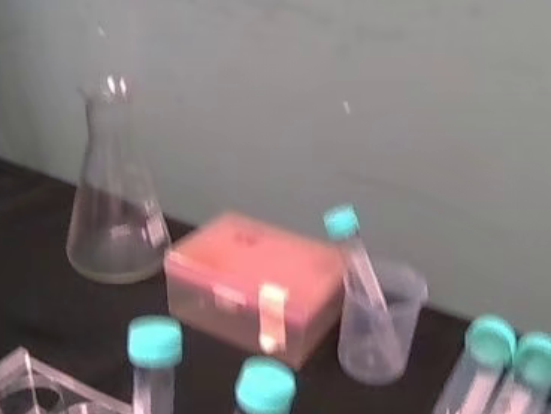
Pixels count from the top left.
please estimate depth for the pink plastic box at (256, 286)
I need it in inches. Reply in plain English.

It's roughly 15.9 inches from the lens.

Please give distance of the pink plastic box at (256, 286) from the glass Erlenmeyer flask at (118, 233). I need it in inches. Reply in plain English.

They're about 5.5 inches apart.

